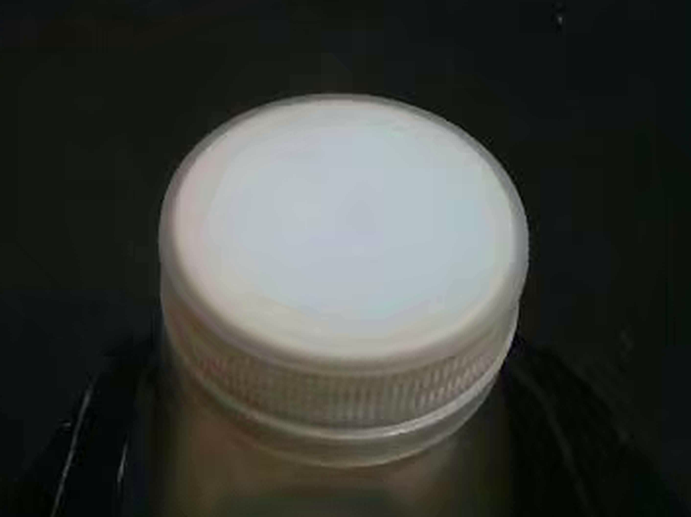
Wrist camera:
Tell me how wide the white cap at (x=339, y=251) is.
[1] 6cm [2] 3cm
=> [2]
